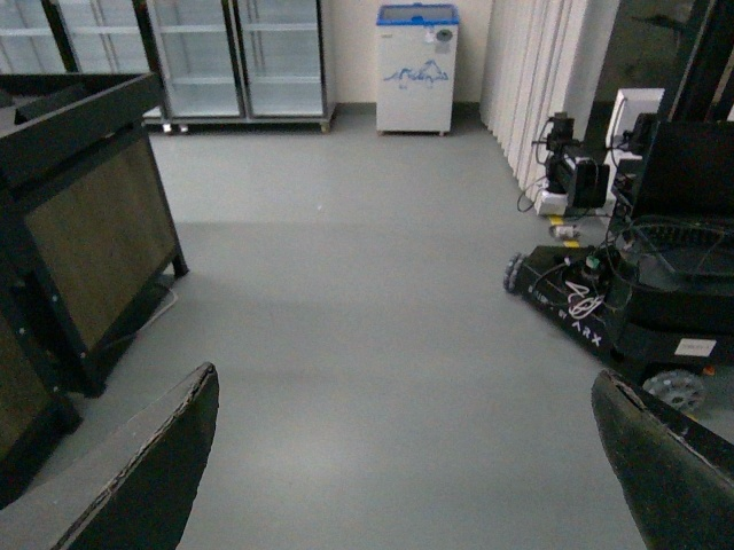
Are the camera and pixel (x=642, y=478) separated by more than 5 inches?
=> No.
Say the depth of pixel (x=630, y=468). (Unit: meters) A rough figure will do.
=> 0.09 meters.
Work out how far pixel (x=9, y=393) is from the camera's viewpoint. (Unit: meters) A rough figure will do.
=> 0.90 meters.
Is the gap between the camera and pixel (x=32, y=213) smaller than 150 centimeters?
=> Yes.
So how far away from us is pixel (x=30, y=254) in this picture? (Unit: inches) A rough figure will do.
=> 36 inches.
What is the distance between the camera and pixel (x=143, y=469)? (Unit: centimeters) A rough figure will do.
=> 7 centimeters.
